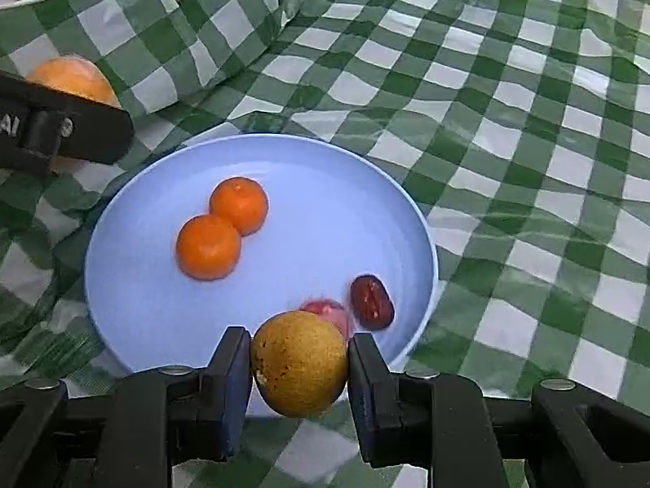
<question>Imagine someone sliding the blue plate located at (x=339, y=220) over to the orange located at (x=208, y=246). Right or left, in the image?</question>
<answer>left</answer>
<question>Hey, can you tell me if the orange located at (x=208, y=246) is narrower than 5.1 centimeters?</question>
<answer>yep</answer>
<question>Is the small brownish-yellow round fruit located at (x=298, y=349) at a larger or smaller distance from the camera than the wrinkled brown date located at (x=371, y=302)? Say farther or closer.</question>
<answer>closer</answer>
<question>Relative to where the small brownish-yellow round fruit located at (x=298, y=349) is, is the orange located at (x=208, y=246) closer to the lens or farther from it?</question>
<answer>farther</answer>
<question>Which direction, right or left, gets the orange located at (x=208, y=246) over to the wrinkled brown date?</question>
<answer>right</answer>
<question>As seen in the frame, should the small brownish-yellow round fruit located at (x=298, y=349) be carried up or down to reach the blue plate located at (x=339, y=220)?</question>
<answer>up</answer>
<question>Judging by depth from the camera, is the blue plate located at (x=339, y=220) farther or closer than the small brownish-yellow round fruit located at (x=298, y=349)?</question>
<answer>farther</answer>
